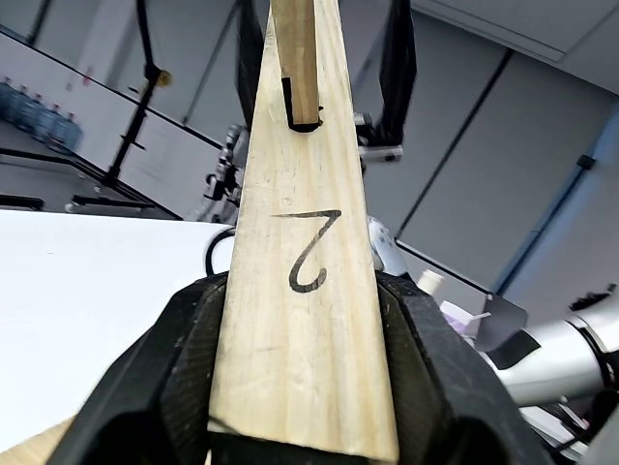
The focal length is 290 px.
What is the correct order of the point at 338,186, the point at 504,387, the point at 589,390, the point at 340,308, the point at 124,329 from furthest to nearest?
the point at 124,329
the point at 589,390
the point at 338,186
the point at 340,308
the point at 504,387

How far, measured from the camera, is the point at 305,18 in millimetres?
89

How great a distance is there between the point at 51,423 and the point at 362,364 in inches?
10.66

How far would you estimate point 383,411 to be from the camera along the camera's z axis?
0.212 ft

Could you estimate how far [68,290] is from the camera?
1.155 feet

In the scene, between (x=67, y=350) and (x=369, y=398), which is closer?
(x=369, y=398)

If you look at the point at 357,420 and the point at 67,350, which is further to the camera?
the point at 67,350

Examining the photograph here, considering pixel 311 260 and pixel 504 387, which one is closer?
pixel 504 387

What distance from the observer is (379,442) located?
0.202 feet

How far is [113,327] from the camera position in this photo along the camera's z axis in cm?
33.6

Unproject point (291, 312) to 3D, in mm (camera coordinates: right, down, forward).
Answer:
(-5, 15, 77)

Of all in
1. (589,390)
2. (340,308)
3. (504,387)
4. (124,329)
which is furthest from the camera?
(124,329)

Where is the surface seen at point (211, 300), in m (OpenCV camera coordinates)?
(-0.025, 0.012, 0.074)

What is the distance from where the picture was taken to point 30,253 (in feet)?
1.232

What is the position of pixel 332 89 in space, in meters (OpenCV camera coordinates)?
(0.010, -0.069, 0.124)

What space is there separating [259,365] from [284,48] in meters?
0.098

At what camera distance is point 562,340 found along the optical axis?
0.923ft

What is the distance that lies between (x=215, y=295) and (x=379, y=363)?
0.146ft

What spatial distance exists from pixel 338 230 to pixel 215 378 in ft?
0.172

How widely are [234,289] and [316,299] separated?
2.3 cm

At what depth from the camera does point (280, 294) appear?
0.261 ft

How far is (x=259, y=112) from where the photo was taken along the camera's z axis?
4.65 inches
